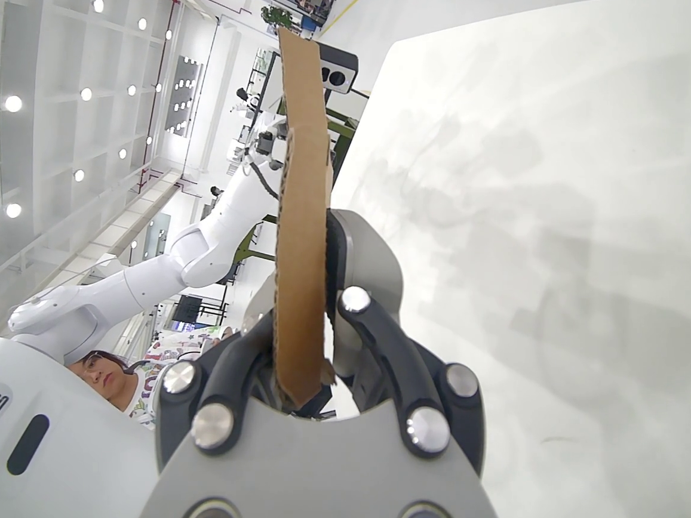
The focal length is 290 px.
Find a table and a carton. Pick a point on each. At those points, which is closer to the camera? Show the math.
Table: pixel (525, 166), depth ≈ 24.7 cm
Carton: pixel (303, 166), depth ≈ 9.5 cm
Depths: 9.5 < 24.7
Closer: carton
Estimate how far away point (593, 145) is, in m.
0.20
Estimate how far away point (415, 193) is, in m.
0.40
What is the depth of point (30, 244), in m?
3.79
